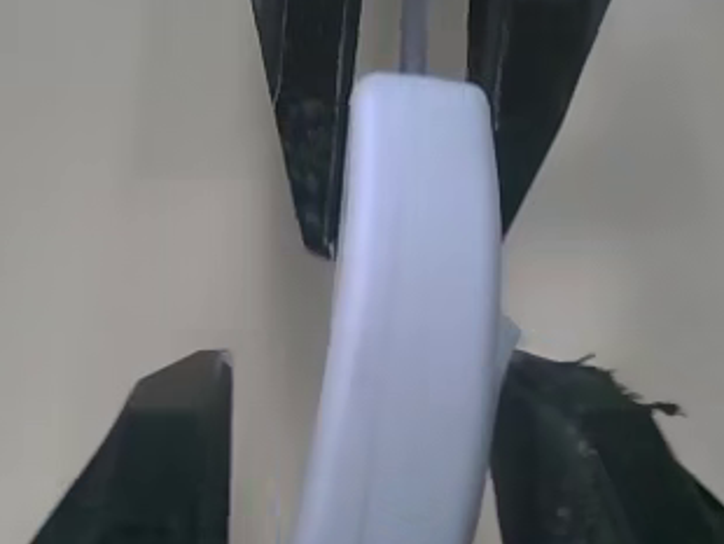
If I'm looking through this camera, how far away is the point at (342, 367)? I'd say 2.9 inches.
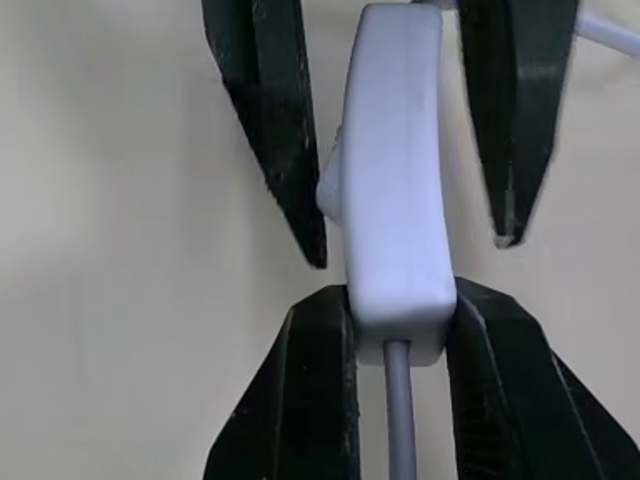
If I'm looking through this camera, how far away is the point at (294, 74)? I'd say 4.3 inches.
